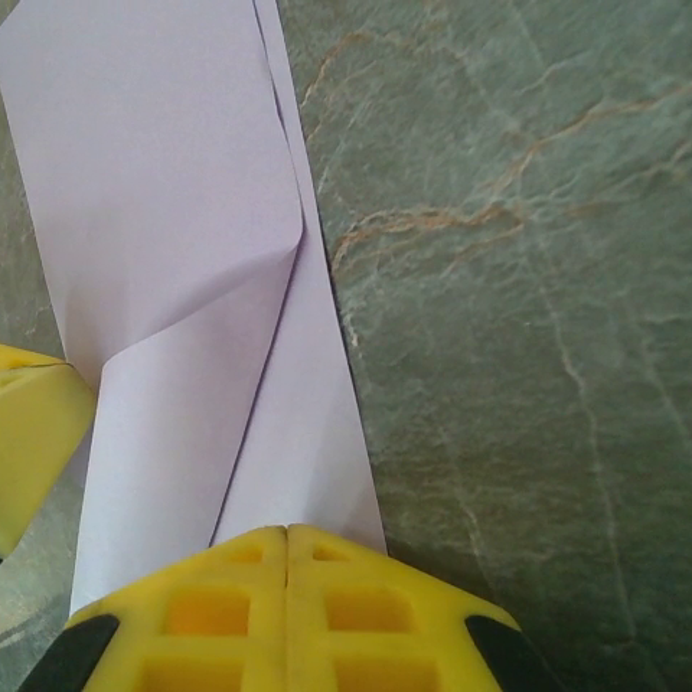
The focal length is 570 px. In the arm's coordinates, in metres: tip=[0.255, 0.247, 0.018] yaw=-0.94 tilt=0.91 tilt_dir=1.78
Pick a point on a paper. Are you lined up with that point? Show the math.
Paper: pixel (167, 188)
Going straight down, the gripper lands at: (308, 546)
Error right in the image ≈ -0.041 m
Error up in the image ≈ 0.064 m
Image right, in the arm's axes = (cos(yaw), sin(yaw)) = (cos(-0.94), sin(-0.94)) = (0.590, -0.808)
Image up, in the arm's axes = (-sin(yaw), cos(yaw)) = (0.808, 0.590)
Move = error right × image right + error up × image up = -0.041 × (0.590, -0.808) + 0.064 × (0.808, 0.590) = (0.028, 0.071) m
Target = tip + move = (0.255, 0.247) + (0.028, 0.071) = (0.283, 0.318) m
Distance to move = √(0.028² + 0.071²) = 0.076 m
Lined up (within 0.02 m)? 0.076 ≥ 0.02, so no
